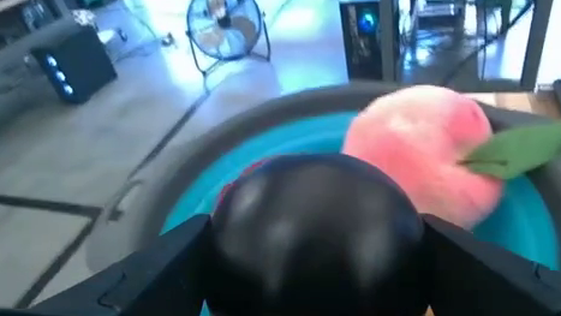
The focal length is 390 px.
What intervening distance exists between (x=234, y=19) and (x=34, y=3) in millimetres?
1635

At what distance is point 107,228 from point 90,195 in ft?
7.05

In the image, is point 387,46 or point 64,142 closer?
point 387,46

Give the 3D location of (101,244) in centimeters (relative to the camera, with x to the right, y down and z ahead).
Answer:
(-8.4, 4.1, 18.1)

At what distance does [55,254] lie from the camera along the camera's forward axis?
1.80 metres

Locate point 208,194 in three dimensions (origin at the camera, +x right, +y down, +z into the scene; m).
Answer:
(-0.041, 0.021, 0.223)

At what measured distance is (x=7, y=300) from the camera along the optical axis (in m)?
1.64

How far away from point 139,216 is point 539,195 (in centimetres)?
18.3

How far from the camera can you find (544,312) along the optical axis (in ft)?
0.20

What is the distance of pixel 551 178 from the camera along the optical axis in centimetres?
15.3

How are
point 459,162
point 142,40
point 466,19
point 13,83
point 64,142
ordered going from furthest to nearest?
point 142,40, point 13,83, point 64,142, point 466,19, point 459,162

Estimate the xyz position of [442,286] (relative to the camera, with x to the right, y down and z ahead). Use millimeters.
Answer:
(37, 30, 89)

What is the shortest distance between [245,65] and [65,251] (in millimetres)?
1797

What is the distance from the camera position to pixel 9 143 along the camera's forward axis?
2.83 metres

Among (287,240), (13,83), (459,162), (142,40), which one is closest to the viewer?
(287,240)

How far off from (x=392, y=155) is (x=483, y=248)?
0.08 metres

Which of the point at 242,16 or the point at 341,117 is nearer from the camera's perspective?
the point at 341,117

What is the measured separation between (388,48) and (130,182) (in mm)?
1684

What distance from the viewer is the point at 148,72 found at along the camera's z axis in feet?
10.85

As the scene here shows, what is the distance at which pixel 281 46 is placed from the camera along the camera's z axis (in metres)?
3.12

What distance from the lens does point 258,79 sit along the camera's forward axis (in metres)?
2.74

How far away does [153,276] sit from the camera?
0.222 feet

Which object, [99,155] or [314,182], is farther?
[99,155]
